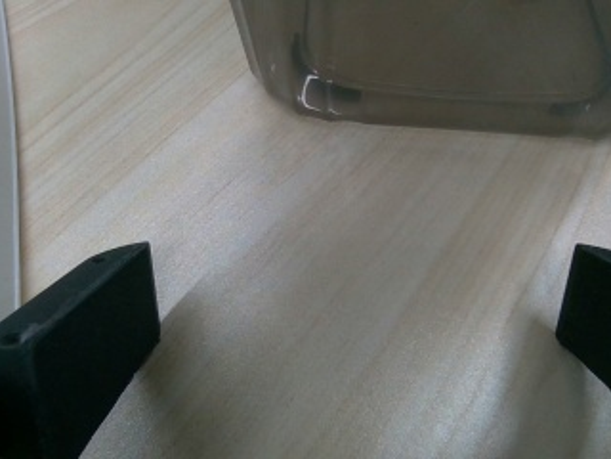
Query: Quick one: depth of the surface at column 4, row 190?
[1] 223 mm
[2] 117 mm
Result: 2
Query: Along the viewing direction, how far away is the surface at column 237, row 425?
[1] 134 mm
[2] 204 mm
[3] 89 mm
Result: 3
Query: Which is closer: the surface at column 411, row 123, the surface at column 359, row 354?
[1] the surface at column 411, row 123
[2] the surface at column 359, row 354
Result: 2
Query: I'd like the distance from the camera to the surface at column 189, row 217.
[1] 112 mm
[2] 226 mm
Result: 1
